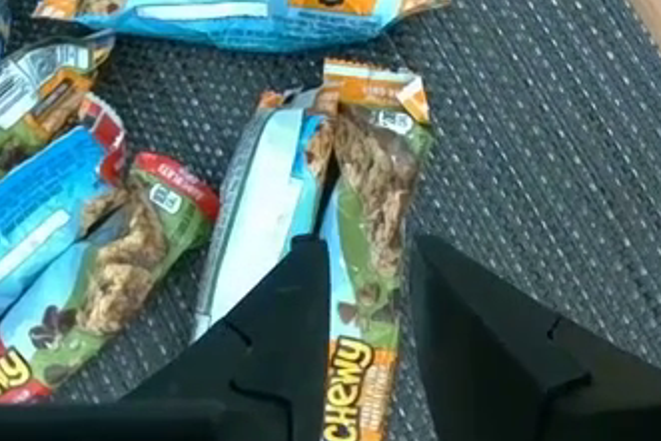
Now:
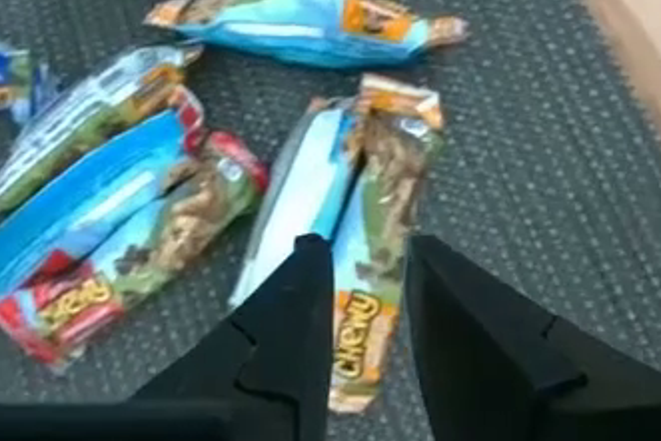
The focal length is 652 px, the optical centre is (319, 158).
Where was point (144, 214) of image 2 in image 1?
[62, 264]
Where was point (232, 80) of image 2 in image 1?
[158, 77]
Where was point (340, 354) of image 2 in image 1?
[330, 417]
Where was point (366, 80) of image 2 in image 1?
[328, 66]
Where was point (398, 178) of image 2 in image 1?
[382, 192]
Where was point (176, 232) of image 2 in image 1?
[105, 286]
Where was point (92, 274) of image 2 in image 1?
[3, 351]
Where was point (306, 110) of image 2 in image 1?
[256, 109]
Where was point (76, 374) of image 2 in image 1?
out of view
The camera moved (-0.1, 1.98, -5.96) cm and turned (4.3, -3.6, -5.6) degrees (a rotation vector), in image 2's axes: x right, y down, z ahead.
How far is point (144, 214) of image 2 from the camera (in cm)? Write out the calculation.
Match in image 1: (62, 264)
Lens distortion: small
Without the rotation = (62, 264) rotated by (-4.3, 3.6, 5.6) degrees = (94, 288)
Shift in y = 288 − 214 = 74 px
Pixels from centre = 288 − 158 = 130 px
Depth = (focal length × move down − pixels from centre × move ahead) ÷ shift = (652 × 1.98 − 130 × (-5.96)) ÷ 74 = (1290.96 − (-774.8)) ÷ 74 = 2065.76 ÷ 74 = 27.9 cm
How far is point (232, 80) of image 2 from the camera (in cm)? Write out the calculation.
Match in image 1: (158, 77)
Lens distortion: small
Without the rotation = (158, 77) rotated by (-4.3, 3.6, 5.6) degrees = (208, 114)
Shift in y = 114 − 80 = 34 px
Pixels from centre = 114 − 158 = -44 px
Depth = (focal length × move down − pixels from centre × move ahead) ÷ shift = (652 × 1.98 − (-44) × (-5.96)) ÷ 34 = (1290.96 − 262.24) ÷ 34 = 1028.72 ÷ 34 = 30.3 cm
